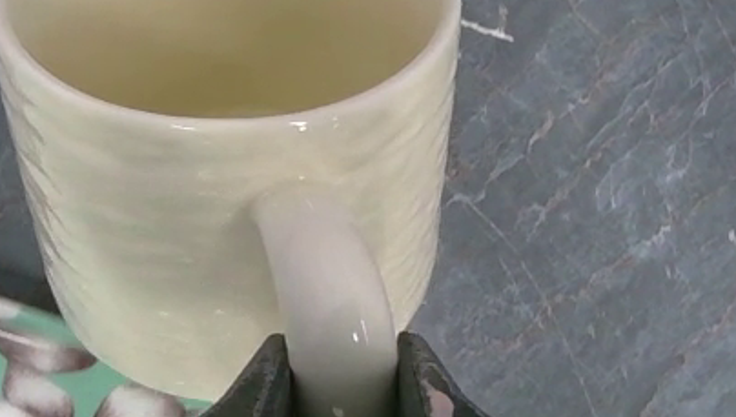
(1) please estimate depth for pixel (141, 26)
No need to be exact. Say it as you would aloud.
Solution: eighteen centimetres
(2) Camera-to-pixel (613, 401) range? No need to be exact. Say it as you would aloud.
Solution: thirty centimetres
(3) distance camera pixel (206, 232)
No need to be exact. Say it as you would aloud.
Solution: fourteen centimetres
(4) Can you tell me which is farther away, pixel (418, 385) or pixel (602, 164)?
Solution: pixel (602, 164)
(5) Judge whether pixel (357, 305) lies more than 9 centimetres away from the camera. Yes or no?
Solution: yes
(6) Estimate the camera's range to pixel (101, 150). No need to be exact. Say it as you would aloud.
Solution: thirteen centimetres
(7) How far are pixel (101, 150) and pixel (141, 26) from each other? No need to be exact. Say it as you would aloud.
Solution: six centimetres
